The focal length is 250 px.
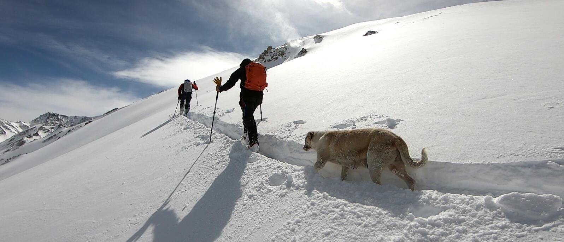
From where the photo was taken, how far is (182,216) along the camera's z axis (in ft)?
12.8

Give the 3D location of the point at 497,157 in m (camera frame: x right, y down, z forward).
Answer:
(2.48, 0.43, 2.92)

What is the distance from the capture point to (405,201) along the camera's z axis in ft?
9.57

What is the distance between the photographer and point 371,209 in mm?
2887

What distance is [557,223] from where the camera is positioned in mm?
2168

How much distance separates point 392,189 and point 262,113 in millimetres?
5368

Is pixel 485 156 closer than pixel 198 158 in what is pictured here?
Yes

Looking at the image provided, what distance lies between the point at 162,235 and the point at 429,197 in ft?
11.5

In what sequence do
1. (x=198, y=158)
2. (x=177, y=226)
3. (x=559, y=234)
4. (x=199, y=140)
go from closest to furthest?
1. (x=559, y=234)
2. (x=177, y=226)
3. (x=198, y=158)
4. (x=199, y=140)

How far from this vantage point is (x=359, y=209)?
9.63 feet

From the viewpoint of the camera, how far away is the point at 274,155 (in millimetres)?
5387

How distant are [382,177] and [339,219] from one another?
1217 mm

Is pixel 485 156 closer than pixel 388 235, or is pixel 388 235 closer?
pixel 388 235

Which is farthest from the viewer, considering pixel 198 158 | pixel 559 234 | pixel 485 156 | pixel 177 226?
pixel 198 158

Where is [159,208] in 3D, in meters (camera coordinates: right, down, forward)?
(-2.09, 1.49, 4.31)

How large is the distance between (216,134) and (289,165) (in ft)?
11.6

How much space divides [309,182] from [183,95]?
11.8 meters

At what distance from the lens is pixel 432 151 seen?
341cm

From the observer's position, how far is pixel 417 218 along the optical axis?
102 inches

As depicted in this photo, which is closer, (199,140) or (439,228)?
(439,228)

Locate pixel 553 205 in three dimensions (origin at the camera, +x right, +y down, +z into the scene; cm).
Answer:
(250, 78, 233)

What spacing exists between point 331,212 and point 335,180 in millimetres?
769

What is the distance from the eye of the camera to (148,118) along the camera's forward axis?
19.1 metres
